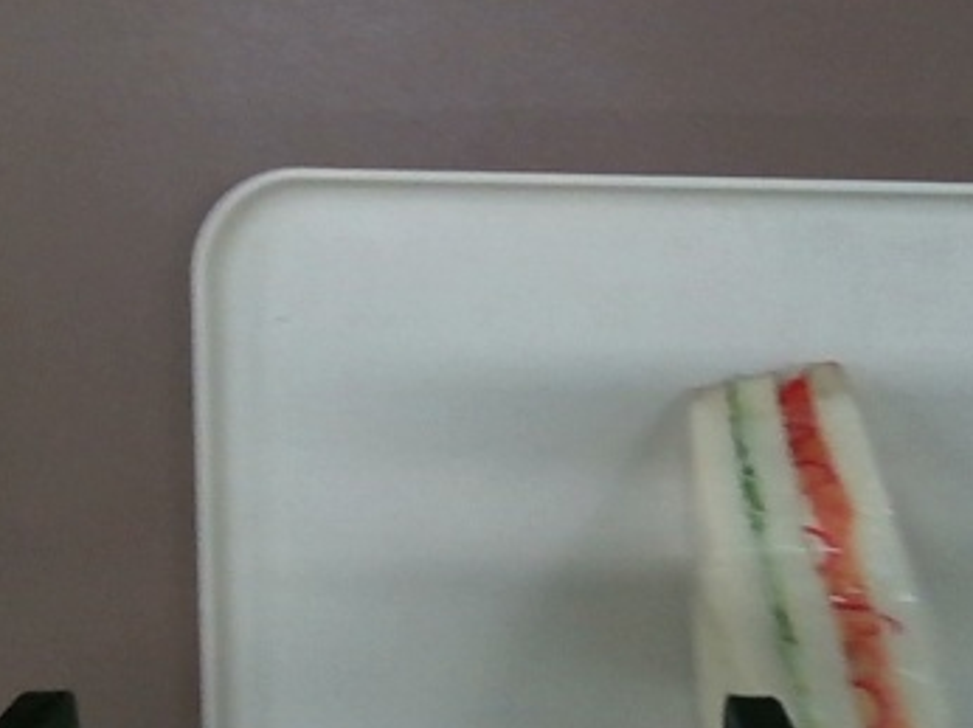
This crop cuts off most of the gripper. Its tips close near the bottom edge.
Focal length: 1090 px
> From the camera, how far is the tray at column 428, row 459?
About 35.8 centimetres.
> Report fingertip-to-sandwich at column 822, row 600 range.
About 17.0 centimetres.
